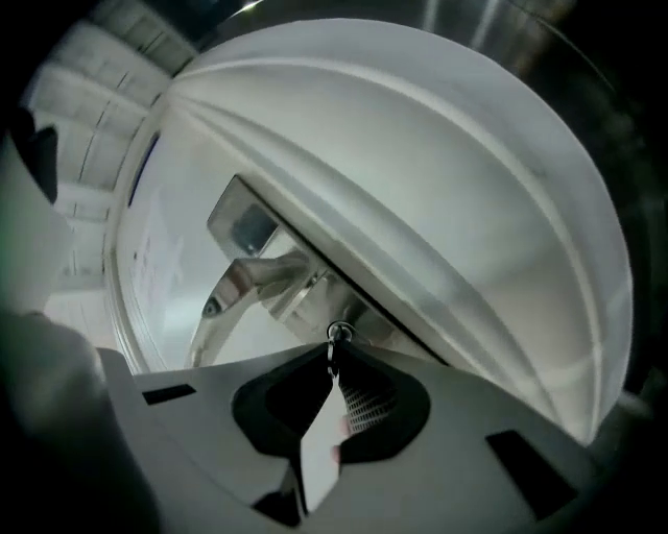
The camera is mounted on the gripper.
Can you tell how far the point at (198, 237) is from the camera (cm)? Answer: 16.7
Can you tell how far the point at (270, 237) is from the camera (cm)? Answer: 12.7
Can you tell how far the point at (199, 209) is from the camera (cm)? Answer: 16.6
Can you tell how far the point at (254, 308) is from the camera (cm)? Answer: 14.8
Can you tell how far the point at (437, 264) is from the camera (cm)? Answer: 7.8
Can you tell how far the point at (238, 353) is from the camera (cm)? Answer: 15.9
